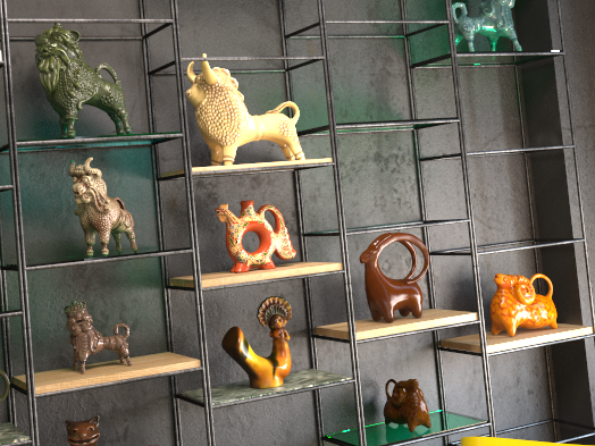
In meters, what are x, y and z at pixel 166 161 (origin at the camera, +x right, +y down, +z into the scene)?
(-0.41, -0.19, 3.16)

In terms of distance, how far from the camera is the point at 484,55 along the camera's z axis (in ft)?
11.2

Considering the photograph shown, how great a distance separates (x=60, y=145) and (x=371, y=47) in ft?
3.94

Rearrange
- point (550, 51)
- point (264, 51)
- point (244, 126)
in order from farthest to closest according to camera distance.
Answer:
1. point (550, 51)
2. point (264, 51)
3. point (244, 126)

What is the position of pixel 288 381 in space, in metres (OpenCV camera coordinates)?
(-0.03, 0.49, 3.18)

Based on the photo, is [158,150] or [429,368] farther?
[429,368]

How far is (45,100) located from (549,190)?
1.90 meters

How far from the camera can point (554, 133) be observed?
373 centimetres

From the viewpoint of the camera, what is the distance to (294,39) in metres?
3.39

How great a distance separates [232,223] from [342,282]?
0.54m

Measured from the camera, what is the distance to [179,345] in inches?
125

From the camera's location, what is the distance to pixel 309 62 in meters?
3.21

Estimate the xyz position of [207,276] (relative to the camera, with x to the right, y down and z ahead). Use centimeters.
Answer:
(-28, 16, 309)

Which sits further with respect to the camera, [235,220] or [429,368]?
[429,368]

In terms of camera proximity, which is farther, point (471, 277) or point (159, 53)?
point (471, 277)

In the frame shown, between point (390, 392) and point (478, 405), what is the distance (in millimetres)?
385

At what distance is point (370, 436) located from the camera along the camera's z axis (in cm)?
332

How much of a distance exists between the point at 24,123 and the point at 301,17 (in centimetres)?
103

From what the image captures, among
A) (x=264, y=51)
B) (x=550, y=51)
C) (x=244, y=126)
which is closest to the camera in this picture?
(x=244, y=126)

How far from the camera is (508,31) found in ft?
11.8

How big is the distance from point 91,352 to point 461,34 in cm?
169

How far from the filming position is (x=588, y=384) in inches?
146

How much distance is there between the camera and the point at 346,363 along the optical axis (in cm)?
345
